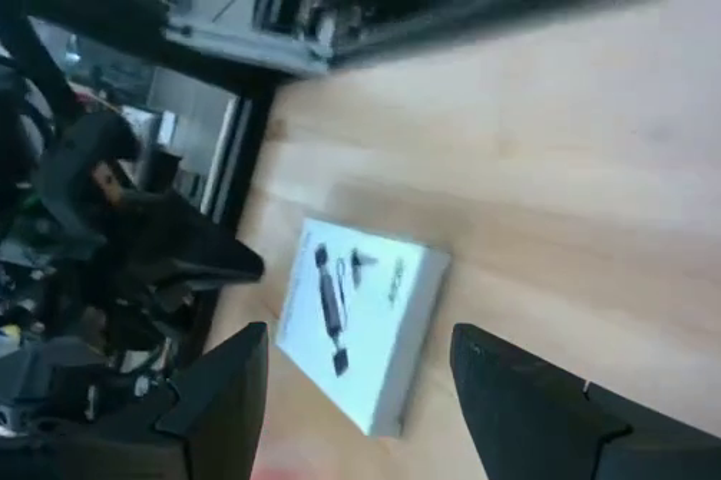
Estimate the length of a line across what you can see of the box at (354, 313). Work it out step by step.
True size: about 8.0 cm
Edge pixels: (330, 399), (378, 235)
Size in the image = sqrt((378 - 330)^2 + (399 - 235)^2) = 171 px
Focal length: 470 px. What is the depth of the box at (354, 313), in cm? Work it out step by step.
Depth = focal length * true size / size in the image = 470 * 8.0 / 171 = 22.0 cm
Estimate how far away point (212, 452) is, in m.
0.07
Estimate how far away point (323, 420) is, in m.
0.25
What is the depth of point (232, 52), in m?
0.37
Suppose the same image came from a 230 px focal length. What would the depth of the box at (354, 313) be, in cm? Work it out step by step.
Depth = focal length * true size / size in the image = 230 * 8.0 / 171 = 10.8 cm
